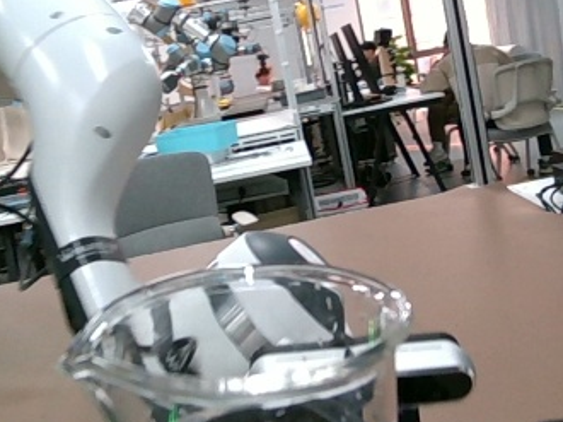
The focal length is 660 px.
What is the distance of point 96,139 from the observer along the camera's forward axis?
0.47m

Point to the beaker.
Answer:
[237,410]

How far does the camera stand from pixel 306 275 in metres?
0.14

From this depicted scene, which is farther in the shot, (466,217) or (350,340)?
(466,217)

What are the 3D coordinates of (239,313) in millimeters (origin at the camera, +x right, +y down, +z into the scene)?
(-8, 21, 138)

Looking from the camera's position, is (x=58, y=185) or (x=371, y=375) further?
(x=58, y=185)

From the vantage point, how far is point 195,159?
2.39m

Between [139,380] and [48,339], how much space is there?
41.55 inches

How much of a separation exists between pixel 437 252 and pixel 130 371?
102.2 centimetres

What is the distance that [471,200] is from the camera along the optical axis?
1.35 meters

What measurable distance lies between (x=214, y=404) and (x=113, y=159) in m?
0.41

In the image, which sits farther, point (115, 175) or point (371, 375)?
point (115, 175)

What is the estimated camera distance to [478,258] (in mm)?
1017

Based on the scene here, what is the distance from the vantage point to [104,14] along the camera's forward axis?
51.3 centimetres

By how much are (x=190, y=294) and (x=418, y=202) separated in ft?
4.35

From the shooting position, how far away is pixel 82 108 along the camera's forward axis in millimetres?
470

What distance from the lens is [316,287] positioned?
138mm

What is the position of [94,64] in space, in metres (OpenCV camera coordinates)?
(-0.135, -0.107, 0.480)
